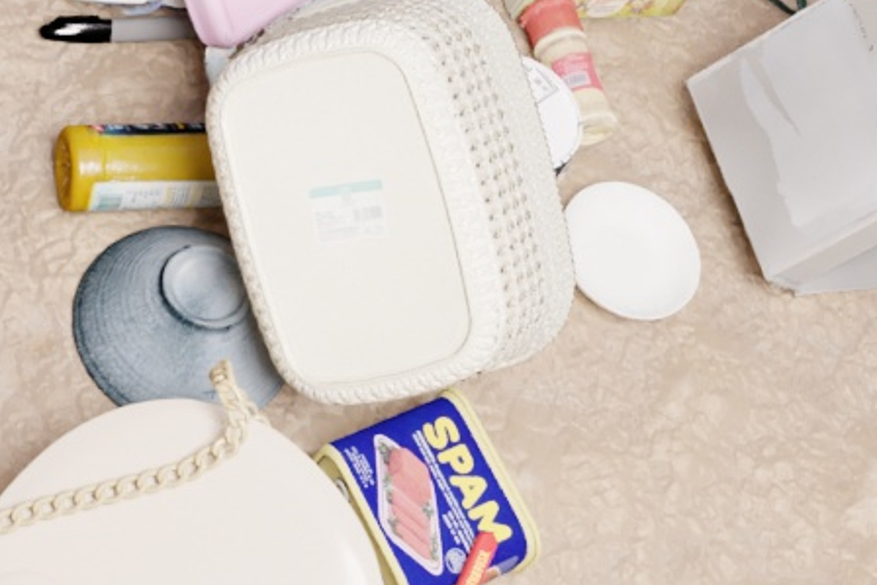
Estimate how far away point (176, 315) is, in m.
1.032
